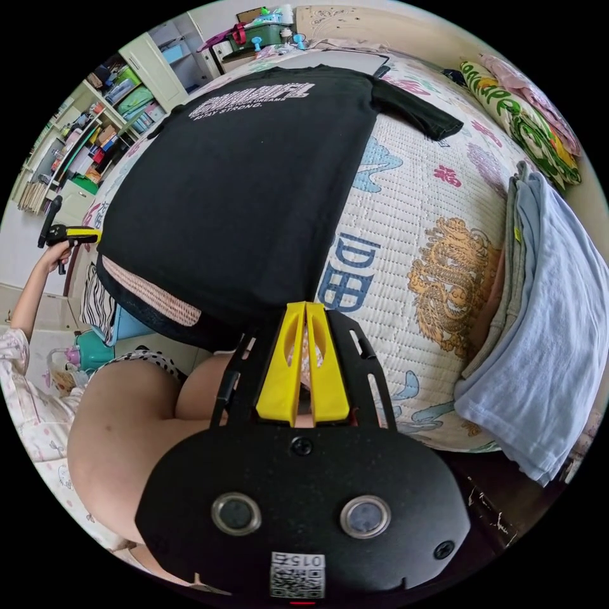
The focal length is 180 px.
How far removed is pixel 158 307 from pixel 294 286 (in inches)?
15.95

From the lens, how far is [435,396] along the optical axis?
0.997 ft

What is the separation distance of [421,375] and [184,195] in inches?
27.96

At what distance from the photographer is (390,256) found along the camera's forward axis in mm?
336

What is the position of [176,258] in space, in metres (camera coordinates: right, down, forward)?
(-0.292, -0.125, 0.348)

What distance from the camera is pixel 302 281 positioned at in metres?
0.335

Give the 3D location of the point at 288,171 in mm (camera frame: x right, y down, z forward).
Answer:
(-28, -316, 329)

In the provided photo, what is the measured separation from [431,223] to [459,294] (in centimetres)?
17.5

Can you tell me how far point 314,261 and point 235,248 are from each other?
162mm

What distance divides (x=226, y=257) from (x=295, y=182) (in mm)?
221

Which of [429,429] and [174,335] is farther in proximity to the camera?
[174,335]

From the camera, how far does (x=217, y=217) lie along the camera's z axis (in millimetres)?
339

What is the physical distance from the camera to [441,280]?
31.0 centimetres

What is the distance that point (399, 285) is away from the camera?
12.87 inches

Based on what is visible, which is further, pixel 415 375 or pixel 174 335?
pixel 174 335

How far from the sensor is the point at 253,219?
1.093ft

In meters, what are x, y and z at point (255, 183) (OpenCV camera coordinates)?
(-0.101, -0.289, 0.335)

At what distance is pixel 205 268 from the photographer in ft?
1.116

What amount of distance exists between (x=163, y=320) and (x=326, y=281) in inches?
18.29

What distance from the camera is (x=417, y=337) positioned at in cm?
31.1
